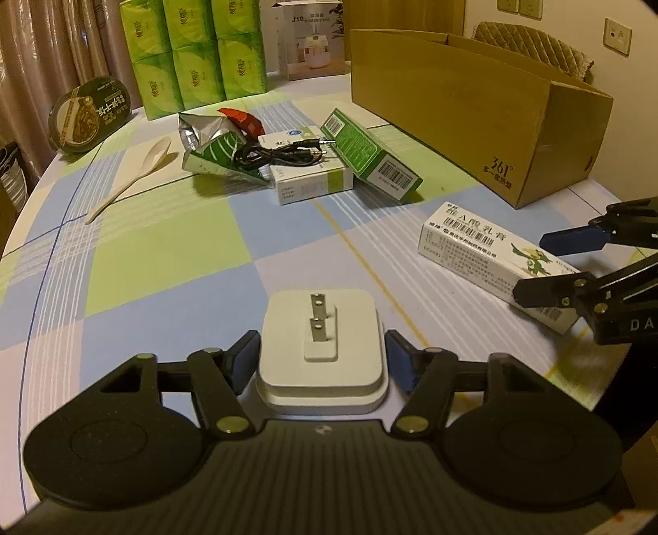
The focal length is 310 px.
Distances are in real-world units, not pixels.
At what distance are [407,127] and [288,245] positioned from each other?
24.5 centimetres

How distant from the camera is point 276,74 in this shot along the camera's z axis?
0.617 metres

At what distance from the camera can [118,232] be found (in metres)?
0.251

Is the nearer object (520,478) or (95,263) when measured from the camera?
(520,478)

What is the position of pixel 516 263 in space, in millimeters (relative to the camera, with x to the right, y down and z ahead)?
(121, 1, 164)

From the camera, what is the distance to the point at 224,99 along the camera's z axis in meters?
0.503

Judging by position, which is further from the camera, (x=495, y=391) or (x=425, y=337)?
(x=425, y=337)

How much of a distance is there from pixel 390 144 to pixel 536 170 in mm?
177

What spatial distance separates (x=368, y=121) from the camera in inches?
15.43

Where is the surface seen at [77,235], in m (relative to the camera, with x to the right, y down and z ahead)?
(-0.266, -0.029, 0.253)

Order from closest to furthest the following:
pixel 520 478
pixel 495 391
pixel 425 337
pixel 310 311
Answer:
pixel 520 478 → pixel 495 391 → pixel 310 311 → pixel 425 337

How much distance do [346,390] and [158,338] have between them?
0.412ft

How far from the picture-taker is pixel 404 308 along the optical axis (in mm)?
181

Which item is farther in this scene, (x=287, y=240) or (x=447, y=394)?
(x=287, y=240)

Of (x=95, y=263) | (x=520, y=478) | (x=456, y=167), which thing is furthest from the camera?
(x=456, y=167)

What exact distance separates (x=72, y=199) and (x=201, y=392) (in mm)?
400

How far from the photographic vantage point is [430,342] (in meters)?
0.163

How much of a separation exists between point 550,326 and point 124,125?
28.34 inches

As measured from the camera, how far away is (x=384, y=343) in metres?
0.137

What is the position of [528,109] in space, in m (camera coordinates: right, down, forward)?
(0.168, -0.125, 0.186)

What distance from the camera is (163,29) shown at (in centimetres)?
36.0

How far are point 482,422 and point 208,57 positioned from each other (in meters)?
0.600

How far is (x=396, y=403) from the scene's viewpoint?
0.442ft
